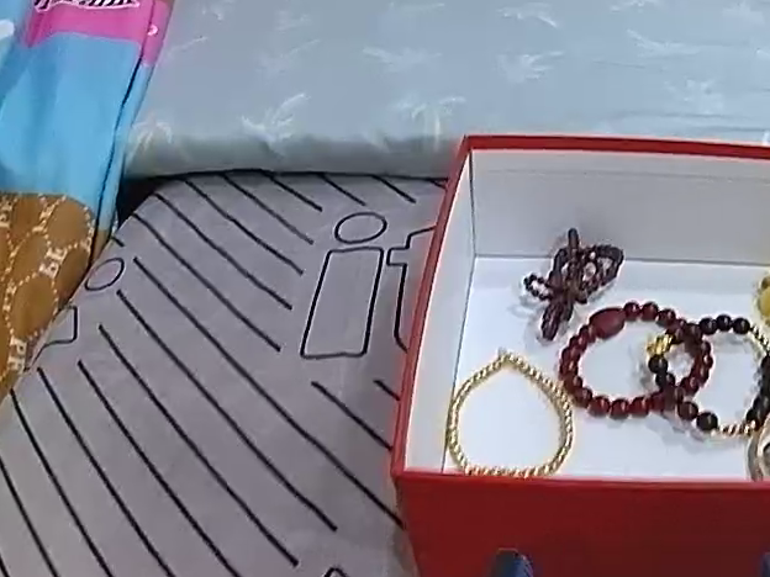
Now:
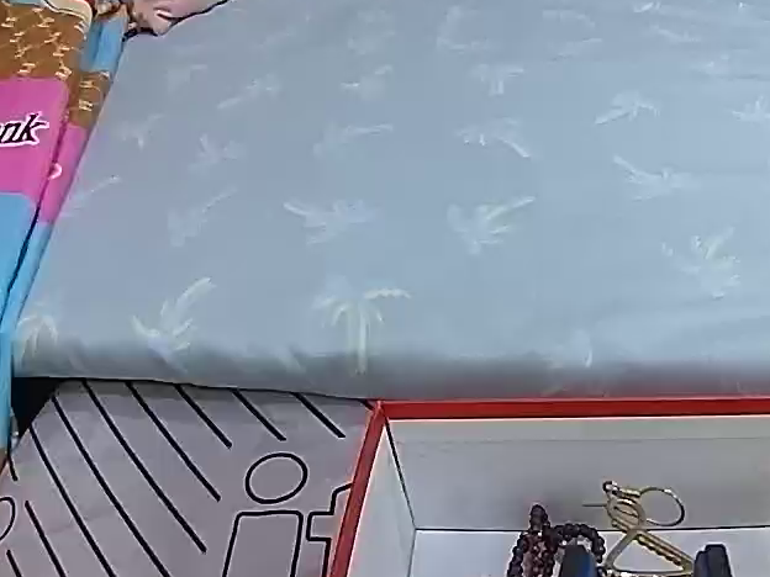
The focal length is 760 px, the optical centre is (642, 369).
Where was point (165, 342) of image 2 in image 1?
[271, 132]
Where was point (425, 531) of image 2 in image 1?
[482, 258]
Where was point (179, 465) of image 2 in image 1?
[276, 224]
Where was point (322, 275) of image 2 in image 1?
[400, 91]
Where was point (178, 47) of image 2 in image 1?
out of view
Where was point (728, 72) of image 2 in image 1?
out of view
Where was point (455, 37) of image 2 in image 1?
out of view
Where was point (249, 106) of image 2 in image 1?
out of view
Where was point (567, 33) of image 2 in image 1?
out of view
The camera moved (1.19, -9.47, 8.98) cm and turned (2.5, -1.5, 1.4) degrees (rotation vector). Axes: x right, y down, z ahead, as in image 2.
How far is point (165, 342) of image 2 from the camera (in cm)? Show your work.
In image 1: (271, 132)
Lens distortion: too large to triangulate
Depth ≈ 28.0 cm
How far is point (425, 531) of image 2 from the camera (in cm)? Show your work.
In image 1: (482, 258)
Lens distortion: too large to triangulate
Depth ≈ 26.2 cm
